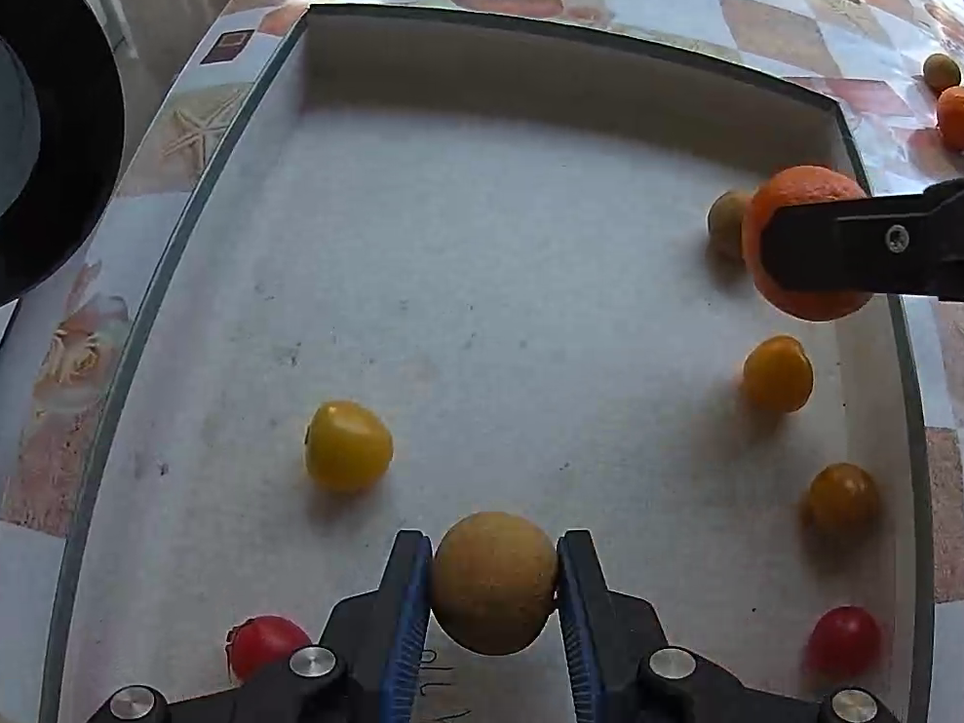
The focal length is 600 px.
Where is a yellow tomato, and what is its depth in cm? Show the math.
Position in the image: (348, 444)
Endpoints: (348, 400), (348, 496)
Size in pixels = 496 - 400 = 96 px
Real size ≈ 2.3 cm
Depth = focal length * real size / size in pixels = 600 * 2.3 / 96 = 14.4 cm
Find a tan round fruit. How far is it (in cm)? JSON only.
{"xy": [493, 582], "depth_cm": 10.4}
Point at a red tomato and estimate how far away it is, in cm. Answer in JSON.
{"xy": [841, 642], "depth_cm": 13.1}
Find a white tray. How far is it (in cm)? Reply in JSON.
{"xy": [390, 214], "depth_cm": 18.7}
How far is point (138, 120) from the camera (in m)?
0.95
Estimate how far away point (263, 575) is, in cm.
14.2
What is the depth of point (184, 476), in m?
0.15
